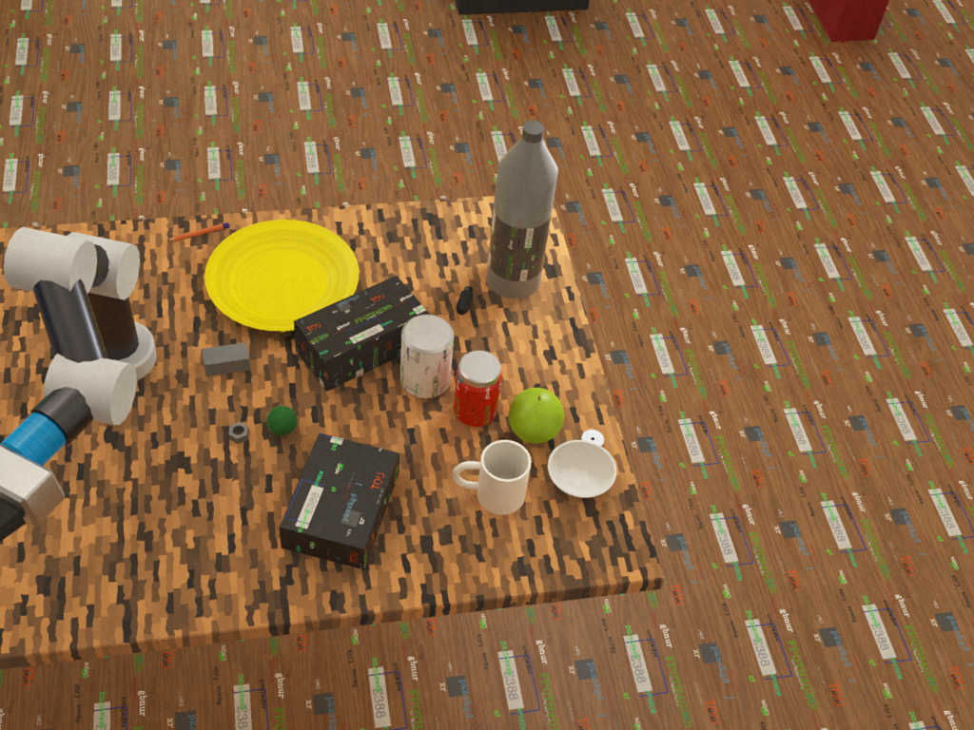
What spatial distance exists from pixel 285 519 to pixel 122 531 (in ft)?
0.74

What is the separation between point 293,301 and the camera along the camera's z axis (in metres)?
1.91

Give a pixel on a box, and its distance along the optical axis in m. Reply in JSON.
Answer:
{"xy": [356, 332], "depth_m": 1.792}

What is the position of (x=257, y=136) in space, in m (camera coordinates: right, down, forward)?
(-0.596, -0.593, 3.206)

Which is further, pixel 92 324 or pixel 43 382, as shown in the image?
pixel 43 382

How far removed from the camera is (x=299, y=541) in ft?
5.29

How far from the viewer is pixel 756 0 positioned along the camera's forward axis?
3759mm

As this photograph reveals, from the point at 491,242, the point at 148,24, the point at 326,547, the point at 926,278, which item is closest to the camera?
the point at 326,547

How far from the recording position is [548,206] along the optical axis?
5.967 feet

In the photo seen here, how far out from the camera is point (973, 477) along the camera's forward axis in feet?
8.81

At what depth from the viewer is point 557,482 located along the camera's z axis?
172.3 centimetres

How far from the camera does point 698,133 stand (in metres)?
3.35

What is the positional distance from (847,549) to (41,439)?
1.71 metres

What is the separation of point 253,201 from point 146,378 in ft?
4.36

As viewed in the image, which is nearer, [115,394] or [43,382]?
[115,394]

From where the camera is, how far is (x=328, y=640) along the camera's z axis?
7.654ft

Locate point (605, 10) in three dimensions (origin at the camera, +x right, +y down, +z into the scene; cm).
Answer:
(35.1, -105.1, 366.8)

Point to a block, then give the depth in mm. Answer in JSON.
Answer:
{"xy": [225, 359], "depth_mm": 1797}

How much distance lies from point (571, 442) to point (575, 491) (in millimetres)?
72
